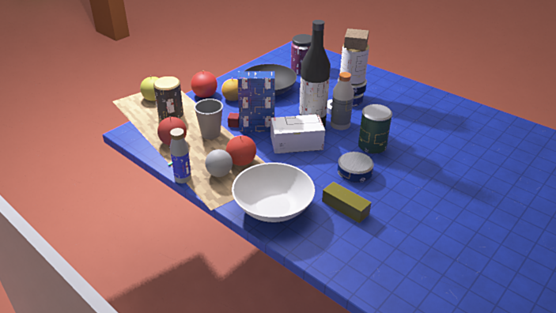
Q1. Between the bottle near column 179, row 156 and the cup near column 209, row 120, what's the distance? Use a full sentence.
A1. The cup near column 209, row 120 lies at a distance from the bottle near column 179, row 156 of about 0.6 feet.

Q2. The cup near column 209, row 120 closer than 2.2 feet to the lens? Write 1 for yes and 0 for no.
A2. 0

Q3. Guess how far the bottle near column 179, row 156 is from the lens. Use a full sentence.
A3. From the viewpoint of this photo, the bottle near column 179, row 156 is 3.8 feet away.

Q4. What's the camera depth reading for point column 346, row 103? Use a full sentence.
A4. Point column 346, row 103 sits 4.4 feet from the camera.

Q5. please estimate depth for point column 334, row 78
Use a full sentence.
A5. The photo places point column 334, row 78 at a depth of 5.4 feet.

